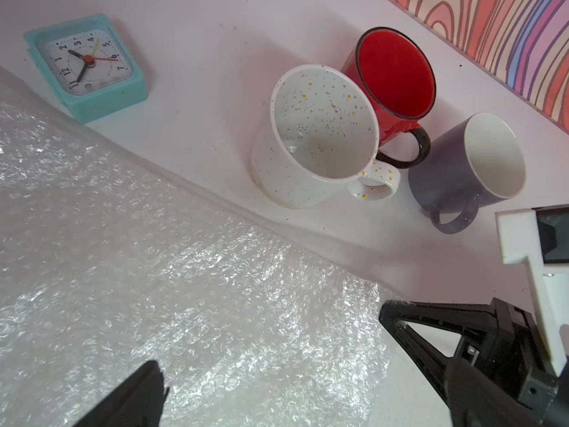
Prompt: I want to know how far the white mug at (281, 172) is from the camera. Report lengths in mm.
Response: 210 millimeters.

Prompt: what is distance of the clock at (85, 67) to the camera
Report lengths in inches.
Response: 9.2 inches.

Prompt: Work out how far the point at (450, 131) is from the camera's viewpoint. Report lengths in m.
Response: 0.294 meters.

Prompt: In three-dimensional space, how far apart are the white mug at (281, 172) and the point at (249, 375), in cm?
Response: 15.5 centimeters.

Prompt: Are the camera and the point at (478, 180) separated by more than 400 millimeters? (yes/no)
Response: No.

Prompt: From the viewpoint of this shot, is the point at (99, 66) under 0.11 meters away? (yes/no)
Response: No.

